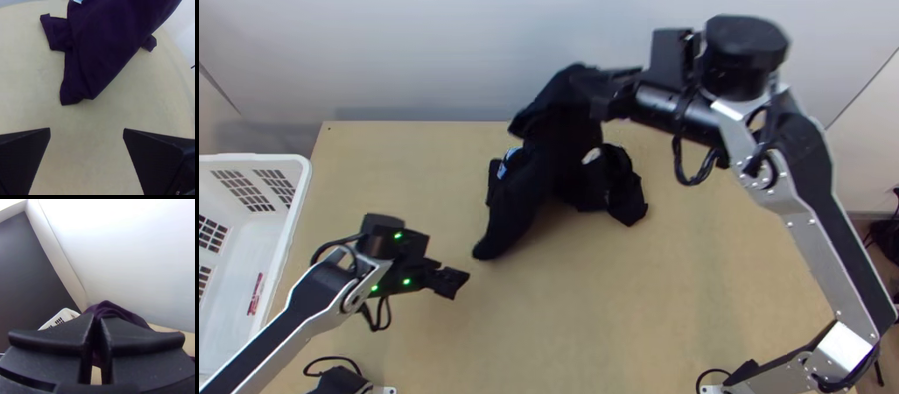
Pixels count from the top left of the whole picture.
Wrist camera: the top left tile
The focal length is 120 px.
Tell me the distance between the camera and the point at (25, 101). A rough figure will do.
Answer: around 8 inches
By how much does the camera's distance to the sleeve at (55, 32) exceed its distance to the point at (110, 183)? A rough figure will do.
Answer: around 2 inches
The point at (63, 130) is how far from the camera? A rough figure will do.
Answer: around 8 inches
